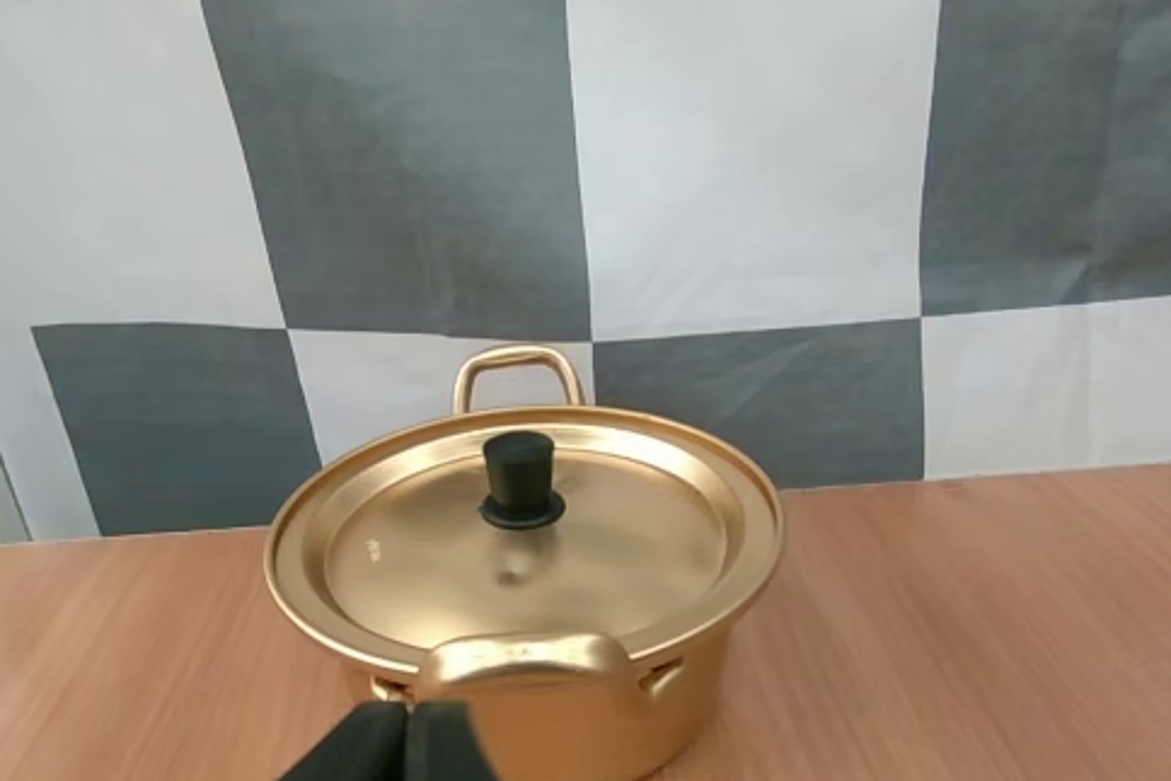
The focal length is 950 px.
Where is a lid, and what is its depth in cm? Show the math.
Position in the image: (577, 516)
Edges: (273, 524), (773, 488)
Span in pixels = √((773 - 273)² + (524 - 488)²) = 501 px
Real span ≈ 16.9 cm
Depth = focal length × real span / span in pixels = 950 × 16.9 / 501 = 32.0 cm
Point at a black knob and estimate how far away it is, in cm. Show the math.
Position in the image: (523, 501)
Edges: (522, 431), (522, 528)
Span in pixels = 528 - 431 = 97 px
Real span ≈ 3.1 cm
Depth = focal length × real span / span in pixels = 950 × 3.1 / 97 = 30.4 cm
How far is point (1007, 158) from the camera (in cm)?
42.2
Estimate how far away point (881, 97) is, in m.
0.417
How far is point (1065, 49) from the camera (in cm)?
40.4
